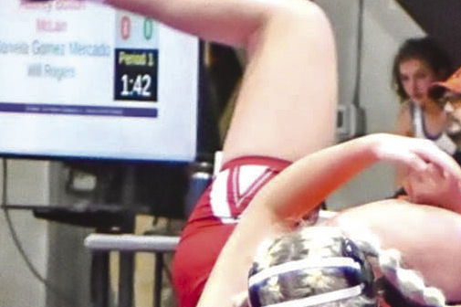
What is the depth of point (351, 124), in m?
17.969
